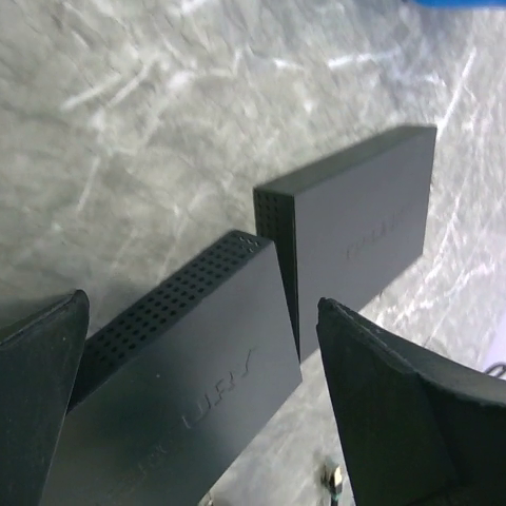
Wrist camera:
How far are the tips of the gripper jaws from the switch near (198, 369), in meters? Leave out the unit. 0.033
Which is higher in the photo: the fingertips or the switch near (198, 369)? the fingertips
